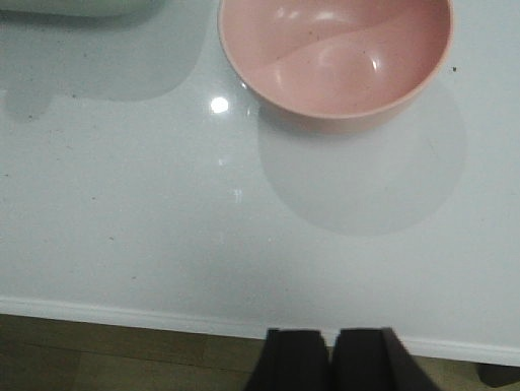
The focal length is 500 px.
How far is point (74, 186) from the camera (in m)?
0.318
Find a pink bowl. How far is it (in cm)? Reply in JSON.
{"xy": [339, 65], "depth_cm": 33.0}
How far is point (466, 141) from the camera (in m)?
0.329
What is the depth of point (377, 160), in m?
0.325
